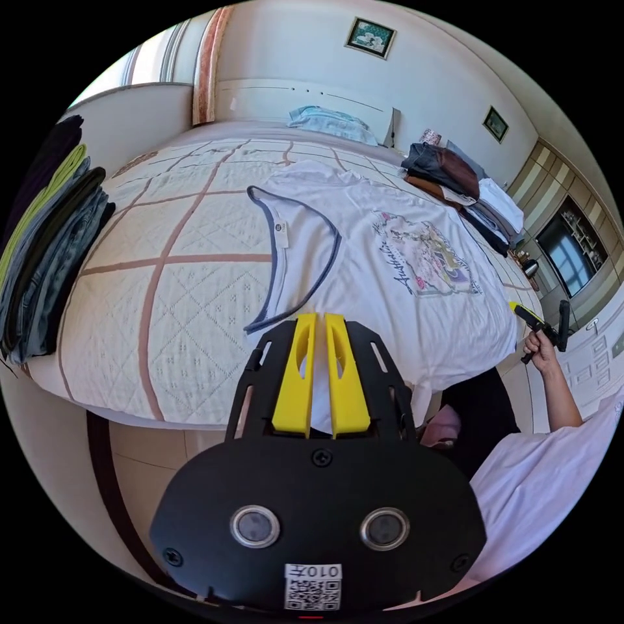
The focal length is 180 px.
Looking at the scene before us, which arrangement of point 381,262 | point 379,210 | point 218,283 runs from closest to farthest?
point 218,283 < point 381,262 < point 379,210

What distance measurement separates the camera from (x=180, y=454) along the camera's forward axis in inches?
17.41

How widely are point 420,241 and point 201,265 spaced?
1.130 ft

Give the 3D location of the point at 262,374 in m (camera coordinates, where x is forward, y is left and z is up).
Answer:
(0.079, 0.023, -0.026)

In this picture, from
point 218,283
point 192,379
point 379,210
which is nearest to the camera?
point 192,379

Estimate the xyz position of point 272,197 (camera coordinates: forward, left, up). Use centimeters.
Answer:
(25.9, 6.9, 20.0)

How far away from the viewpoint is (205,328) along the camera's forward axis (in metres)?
0.149

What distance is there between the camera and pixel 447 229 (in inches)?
14.72

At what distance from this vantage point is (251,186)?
9.81 inches

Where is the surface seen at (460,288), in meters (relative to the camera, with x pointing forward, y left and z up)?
(0.249, -0.251, 0.050)

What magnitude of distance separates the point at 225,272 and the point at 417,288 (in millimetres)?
233

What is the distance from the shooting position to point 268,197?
258mm

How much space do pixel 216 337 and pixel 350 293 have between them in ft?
0.455

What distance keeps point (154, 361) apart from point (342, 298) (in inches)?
7.76

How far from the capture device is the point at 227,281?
16.9 centimetres

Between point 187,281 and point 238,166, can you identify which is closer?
point 187,281

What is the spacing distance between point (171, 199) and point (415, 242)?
0.452m

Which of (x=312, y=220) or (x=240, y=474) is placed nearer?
(x=240, y=474)

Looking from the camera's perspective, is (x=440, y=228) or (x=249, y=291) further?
(x=440, y=228)

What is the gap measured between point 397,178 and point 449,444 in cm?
90.1

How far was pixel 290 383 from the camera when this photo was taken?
0.076 metres

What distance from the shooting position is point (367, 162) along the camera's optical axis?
59.2 cm

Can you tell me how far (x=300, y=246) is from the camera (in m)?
0.203
